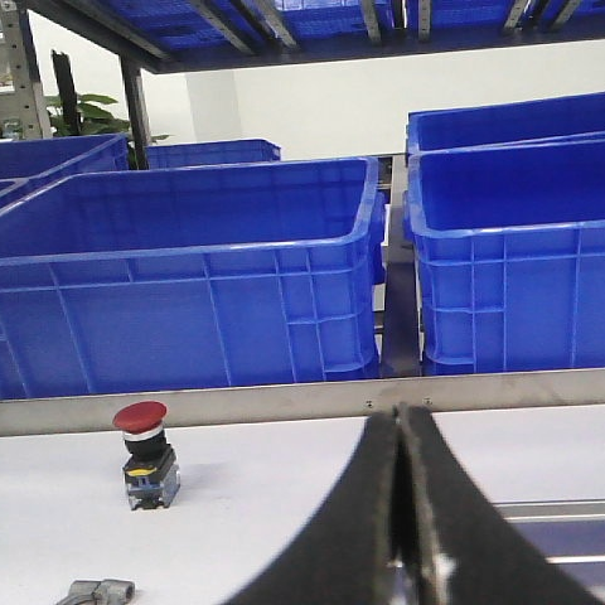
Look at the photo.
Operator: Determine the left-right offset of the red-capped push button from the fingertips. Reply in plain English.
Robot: Around 0.191 m to the left.
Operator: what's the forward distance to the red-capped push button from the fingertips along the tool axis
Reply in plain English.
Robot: Estimated 0.308 m.
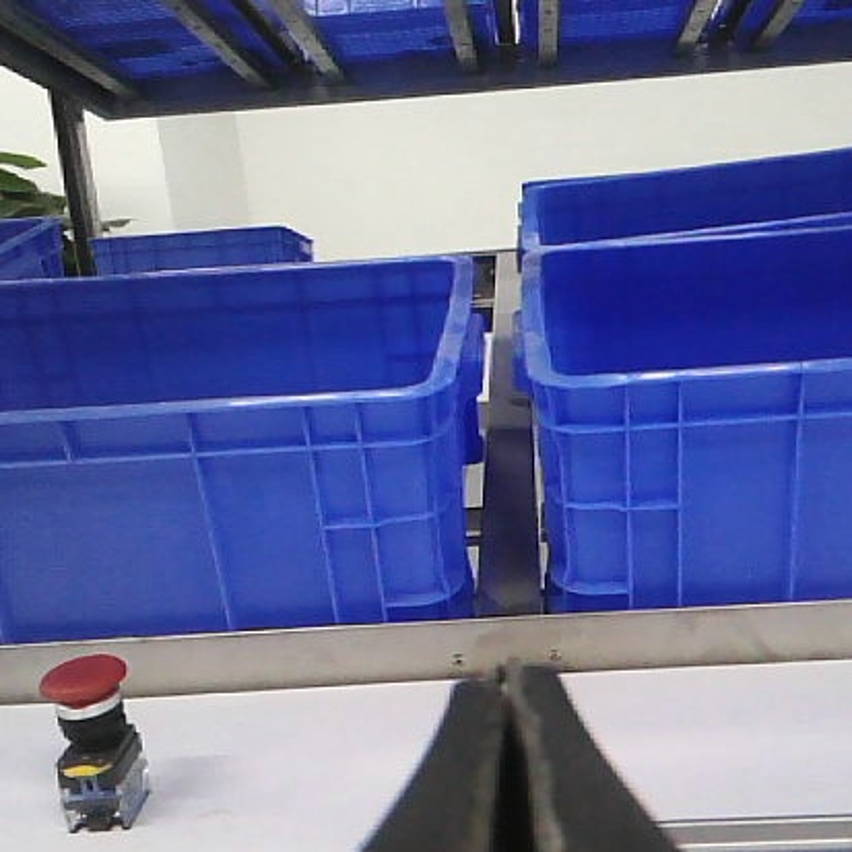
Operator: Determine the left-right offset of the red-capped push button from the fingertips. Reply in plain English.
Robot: Around 0.190 m to the left.
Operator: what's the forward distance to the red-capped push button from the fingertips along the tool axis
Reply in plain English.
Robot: Estimated 0.309 m.
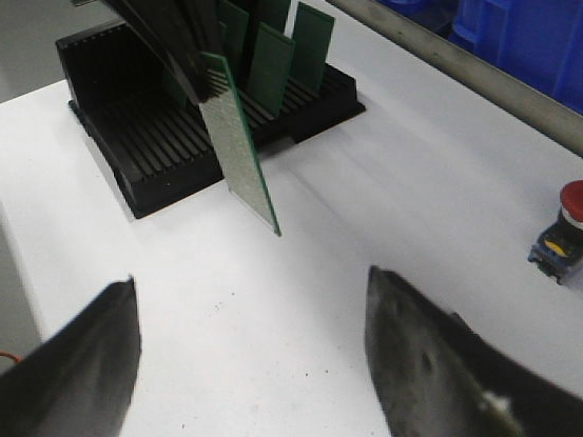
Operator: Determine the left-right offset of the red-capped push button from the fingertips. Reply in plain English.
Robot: Around 0.226 m to the right.
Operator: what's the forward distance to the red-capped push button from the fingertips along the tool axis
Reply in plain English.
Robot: Estimated 0.241 m.
